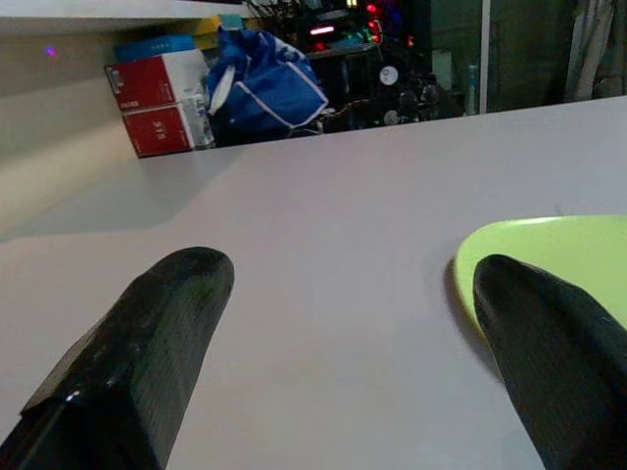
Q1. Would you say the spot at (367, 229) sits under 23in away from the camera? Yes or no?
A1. Yes.

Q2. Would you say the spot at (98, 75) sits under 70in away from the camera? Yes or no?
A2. Yes.

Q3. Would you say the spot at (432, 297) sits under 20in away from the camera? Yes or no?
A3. Yes.

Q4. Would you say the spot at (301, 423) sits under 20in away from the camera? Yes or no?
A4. Yes.

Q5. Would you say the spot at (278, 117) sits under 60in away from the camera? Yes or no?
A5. Yes.

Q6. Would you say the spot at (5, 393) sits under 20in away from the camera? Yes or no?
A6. Yes.

